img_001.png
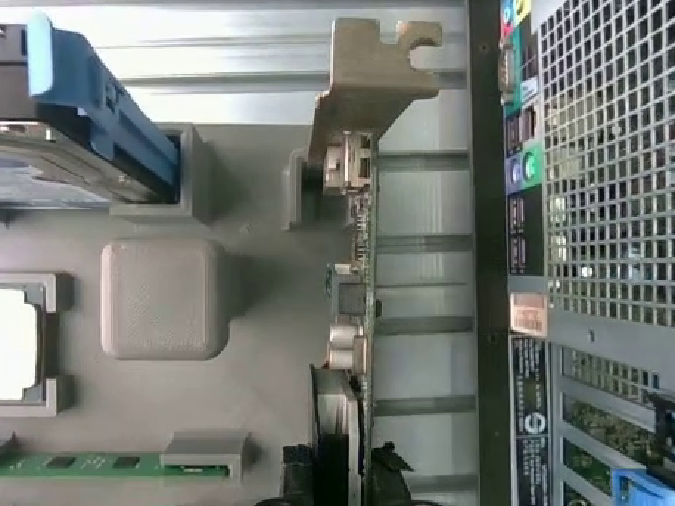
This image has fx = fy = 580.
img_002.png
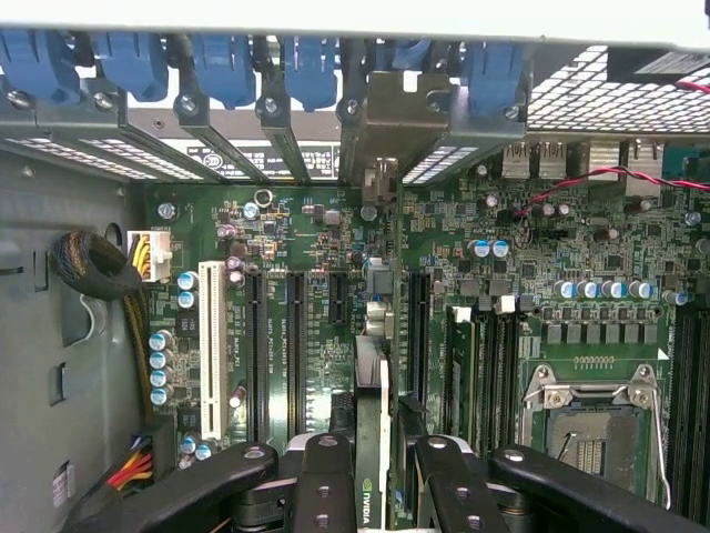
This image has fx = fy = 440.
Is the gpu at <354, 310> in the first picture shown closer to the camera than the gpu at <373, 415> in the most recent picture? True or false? false
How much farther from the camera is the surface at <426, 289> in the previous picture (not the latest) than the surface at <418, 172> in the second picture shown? 108 mm
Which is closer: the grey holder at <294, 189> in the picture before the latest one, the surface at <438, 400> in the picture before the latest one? the grey holder at <294, 189> in the picture before the latest one
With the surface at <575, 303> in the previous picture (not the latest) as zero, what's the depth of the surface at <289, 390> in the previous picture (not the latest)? about 64 mm
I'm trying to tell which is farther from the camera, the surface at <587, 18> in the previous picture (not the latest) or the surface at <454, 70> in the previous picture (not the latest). the surface at <454, 70> in the previous picture (not the latest)
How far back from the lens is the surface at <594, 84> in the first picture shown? about 196 mm
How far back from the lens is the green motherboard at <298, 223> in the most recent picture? about 219 mm
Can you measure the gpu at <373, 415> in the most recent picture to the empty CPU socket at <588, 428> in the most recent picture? about 160 mm
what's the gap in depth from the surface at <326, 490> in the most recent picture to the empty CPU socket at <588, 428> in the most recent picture about 147 mm
